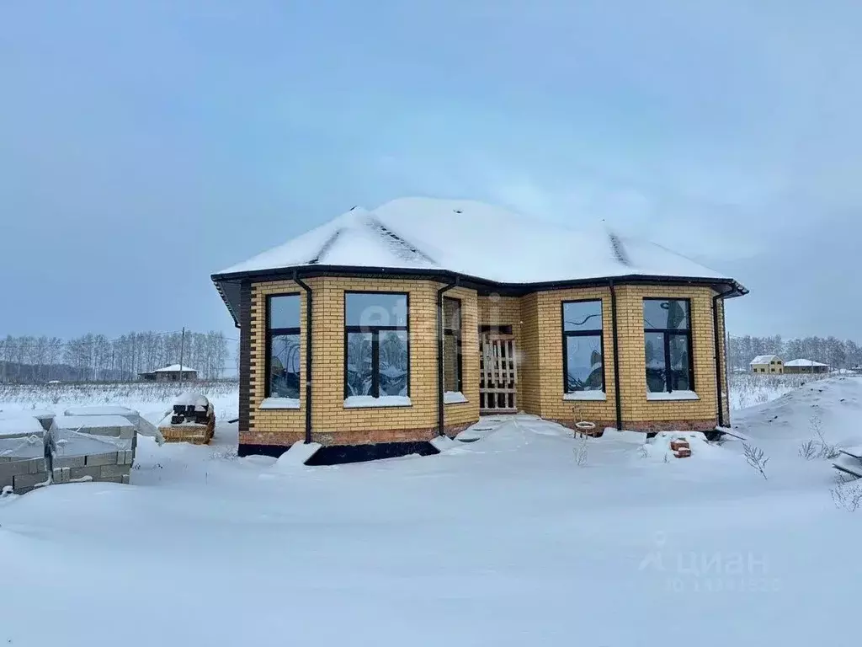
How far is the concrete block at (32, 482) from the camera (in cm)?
569.1
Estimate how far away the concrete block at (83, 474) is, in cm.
598.8
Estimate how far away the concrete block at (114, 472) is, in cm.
618.8
